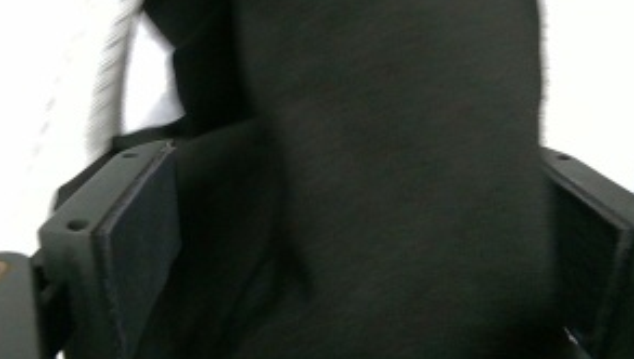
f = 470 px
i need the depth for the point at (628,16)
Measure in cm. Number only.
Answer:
21.0
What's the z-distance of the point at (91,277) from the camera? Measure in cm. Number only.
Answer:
7.5
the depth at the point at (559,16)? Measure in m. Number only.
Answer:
0.202
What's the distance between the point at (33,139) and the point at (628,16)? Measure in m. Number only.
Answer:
0.247
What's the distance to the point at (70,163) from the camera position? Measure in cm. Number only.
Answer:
14.7
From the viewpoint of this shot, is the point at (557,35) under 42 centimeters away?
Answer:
yes
